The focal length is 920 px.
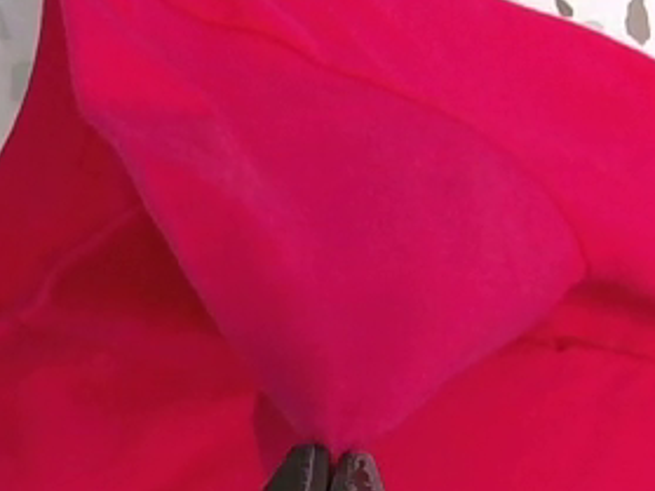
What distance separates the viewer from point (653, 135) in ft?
1.196

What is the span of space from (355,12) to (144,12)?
0.074 meters

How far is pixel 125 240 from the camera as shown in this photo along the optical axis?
11.56 inches

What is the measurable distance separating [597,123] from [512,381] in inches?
4.18

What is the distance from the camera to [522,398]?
1.170 feet

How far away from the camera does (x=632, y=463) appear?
376mm

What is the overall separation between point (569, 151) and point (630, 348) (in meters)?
0.089

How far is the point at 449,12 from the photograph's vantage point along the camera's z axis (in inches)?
13.32

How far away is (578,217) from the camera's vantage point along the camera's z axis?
33.7 centimetres

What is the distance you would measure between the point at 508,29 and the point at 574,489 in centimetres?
18.6

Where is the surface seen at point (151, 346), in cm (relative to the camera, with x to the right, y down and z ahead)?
(-5.8, 3.4, 30.7)

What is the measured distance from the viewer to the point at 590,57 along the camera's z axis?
1.167 ft

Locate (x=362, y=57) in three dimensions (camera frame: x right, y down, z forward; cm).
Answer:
(1.3, -6.4, 32.0)

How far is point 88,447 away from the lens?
11.99 inches

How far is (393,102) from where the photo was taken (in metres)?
0.321

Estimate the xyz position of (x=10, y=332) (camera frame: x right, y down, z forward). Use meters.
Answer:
(-0.097, 0.027, 0.284)

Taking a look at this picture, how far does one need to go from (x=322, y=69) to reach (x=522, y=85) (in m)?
0.082

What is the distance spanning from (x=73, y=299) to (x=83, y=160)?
0.152 feet
